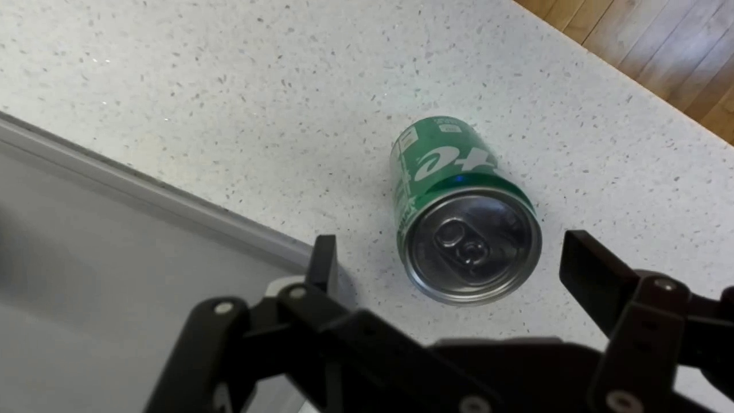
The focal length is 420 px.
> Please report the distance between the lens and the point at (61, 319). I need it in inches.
About 11.7 in.
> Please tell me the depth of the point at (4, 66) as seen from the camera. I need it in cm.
Roughly 23.0 cm.
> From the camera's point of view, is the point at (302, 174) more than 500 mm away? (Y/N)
N
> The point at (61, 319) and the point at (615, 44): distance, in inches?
Best guess: 52.9 in.
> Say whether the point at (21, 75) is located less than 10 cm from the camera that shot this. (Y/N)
N
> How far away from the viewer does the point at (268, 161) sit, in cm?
It's about 25.4 cm away.
